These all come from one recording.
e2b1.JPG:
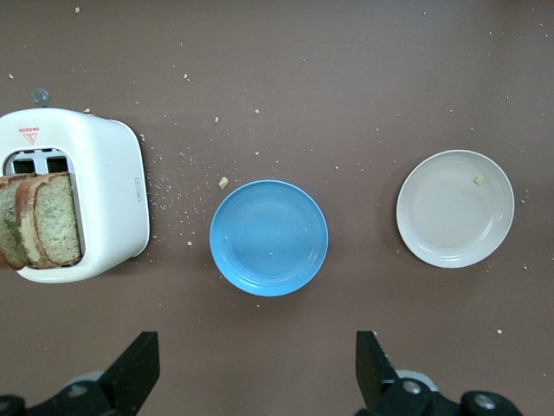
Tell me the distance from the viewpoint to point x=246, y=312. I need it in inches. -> The photo places point x=246, y=312 at a depth of 23.7in.
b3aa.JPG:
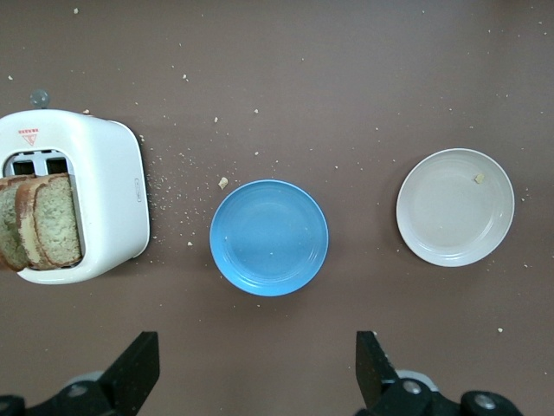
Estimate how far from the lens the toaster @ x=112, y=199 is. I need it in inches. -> From where the picture was taken, the toaster @ x=112, y=199 is about 17.8in away.
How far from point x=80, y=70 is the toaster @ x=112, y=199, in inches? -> The distance of the toaster @ x=112, y=199 from point x=80, y=70 is about 10.1in.
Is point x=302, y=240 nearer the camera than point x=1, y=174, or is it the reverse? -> Between point x=1, y=174 and point x=302, y=240, the nearer to the camera turns out to be point x=1, y=174.
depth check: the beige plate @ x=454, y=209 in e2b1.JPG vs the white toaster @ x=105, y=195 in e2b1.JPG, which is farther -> Between the white toaster @ x=105, y=195 in e2b1.JPG and the beige plate @ x=454, y=209 in e2b1.JPG, the one that lies farther from the camera is the beige plate.
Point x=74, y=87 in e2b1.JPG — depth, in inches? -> Measured from the camera, point x=74, y=87 in e2b1.JPG is 21.7in away.
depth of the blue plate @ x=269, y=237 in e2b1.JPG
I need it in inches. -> The camera depth at the blue plate @ x=269, y=237 in e2b1.JPG is 22.8in.
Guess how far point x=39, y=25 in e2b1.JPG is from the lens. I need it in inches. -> The photo places point x=39, y=25 in e2b1.JPG at a depth of 21.2in.
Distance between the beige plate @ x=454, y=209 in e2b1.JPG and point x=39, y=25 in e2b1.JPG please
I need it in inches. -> Point x=39, y=25 in e2b1.JPG lies at a distance from the beige plate @ x=454, y=209 in e2b1.JPG of about 29.6in.
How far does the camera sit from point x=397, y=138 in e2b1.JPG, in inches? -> From the lens, point x=397, y=138 in e2b1.JPG is about 22.2in away.
